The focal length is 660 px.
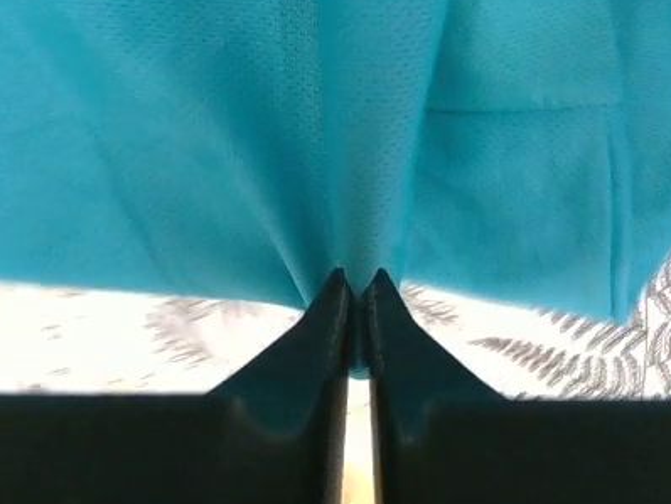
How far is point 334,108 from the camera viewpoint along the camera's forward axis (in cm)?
14.9

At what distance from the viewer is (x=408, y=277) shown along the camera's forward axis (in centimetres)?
18.2

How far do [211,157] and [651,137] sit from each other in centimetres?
11.0

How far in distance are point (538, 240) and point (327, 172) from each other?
5.8cm

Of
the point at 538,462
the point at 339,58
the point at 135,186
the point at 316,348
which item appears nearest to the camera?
the point at 538,462

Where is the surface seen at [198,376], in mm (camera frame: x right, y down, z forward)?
(-43, 39, 212)

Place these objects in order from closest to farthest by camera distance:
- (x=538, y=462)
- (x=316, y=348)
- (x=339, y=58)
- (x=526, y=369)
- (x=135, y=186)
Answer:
(x=538, y=462)
(x=316, y=348)
(x=339, y=58)
(x=135, y=186)
(x=526, y=369)

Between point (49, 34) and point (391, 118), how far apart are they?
8.6 cm

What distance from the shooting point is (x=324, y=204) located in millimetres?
160

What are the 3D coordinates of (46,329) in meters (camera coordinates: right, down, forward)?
(-0.088, 0.023, 0.208)

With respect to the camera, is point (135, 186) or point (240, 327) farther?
point (240, 327)

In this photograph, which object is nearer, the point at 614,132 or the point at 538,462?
the point at 538,462

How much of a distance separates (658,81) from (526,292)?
0.207 feet

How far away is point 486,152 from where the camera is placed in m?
0.163

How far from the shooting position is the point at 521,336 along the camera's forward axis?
195 mm

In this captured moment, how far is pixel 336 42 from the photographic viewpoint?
14.3 centimetres

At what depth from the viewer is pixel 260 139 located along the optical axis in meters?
0.164

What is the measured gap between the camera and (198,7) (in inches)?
6.06

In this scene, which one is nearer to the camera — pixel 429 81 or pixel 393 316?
pixel 393 316

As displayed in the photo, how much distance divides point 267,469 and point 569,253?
141mm

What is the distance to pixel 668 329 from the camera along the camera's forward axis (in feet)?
0.623

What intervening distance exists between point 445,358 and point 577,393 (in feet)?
0.415

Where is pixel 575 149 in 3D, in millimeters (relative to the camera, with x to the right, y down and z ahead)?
(59, -25, 160)
